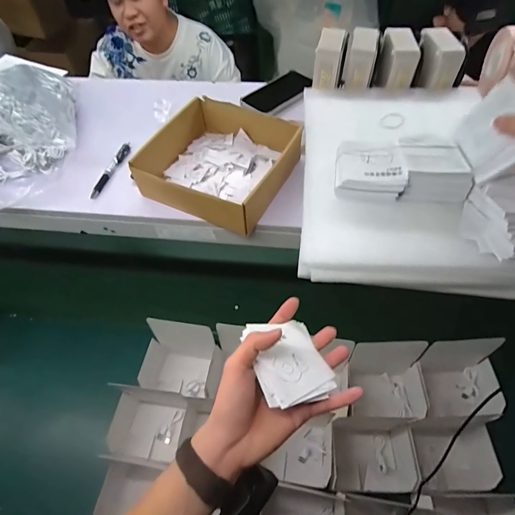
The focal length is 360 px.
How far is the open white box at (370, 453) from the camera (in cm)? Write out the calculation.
Endpoints: (333, 457), (416, 457)
Physical span ≈ 16.9 cm
Span in pixels = 416 − 333 = 83 px
Depth = focal length × physical span ÷ span in pixels = 360 × 16.9 ÷ 83 = 73.3 cm
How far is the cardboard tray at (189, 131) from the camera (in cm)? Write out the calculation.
Endpoints: (155, 134), (282, 186)
Physical span ≈ 22.9 cm
Span in pixels = √((282 − 155)² + (186 − 134)²) = 137 px
Depth = focal length × physical span ÷ span in pixels = 360 × 22.9 ÷ 137 = 60.2 cm
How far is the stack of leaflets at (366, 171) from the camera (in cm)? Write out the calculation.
Endpoints: (334, 171), (407, 171)
Physical span ≈ 10.0 cm
Span in pixels = 407 − 334 = 73 px
Depth = focal length × physical span ÷ span in pixels = 360 × 10.0 ÷ 73 = 49.3 cm
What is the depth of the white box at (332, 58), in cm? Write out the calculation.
Endpoints: (334, 28), (322, 88)
Physical span ≈ 11.0 cm
Span in pixels = √((334 − 322)² + (88 − 28)²) = 61 px
Depth = focal length × physical span ÷ span in pixels = 360 × 11.0 ÷ 61 = 64.9 cm
